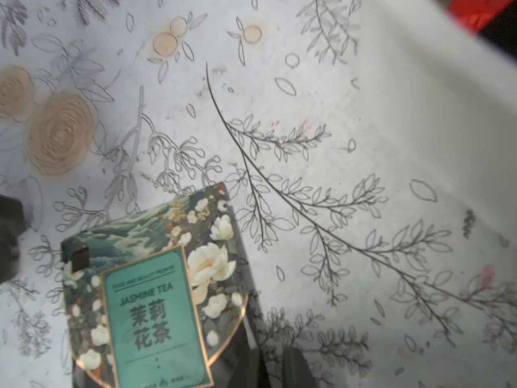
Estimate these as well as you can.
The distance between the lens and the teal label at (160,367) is 4 inches.
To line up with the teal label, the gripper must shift left.
